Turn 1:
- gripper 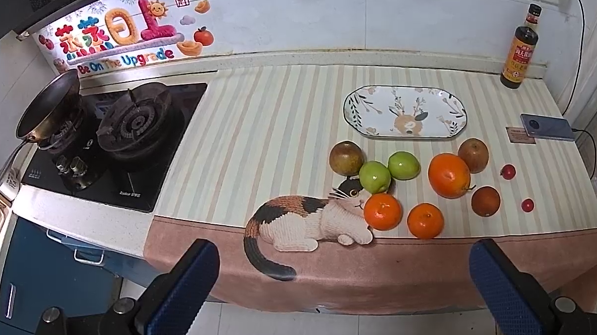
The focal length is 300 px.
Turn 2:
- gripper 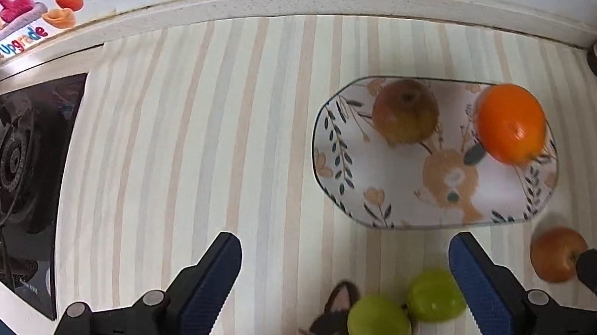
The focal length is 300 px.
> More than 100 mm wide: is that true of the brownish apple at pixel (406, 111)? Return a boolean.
False
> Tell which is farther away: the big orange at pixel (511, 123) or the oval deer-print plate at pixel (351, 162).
The oval deer-print plate.
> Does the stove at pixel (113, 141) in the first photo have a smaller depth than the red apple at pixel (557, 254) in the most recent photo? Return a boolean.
False
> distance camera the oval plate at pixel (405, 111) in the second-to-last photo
677 mm.
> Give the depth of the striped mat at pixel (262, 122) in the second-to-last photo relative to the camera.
679 mm.
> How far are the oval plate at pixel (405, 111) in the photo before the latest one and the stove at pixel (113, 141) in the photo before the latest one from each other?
746 mm.
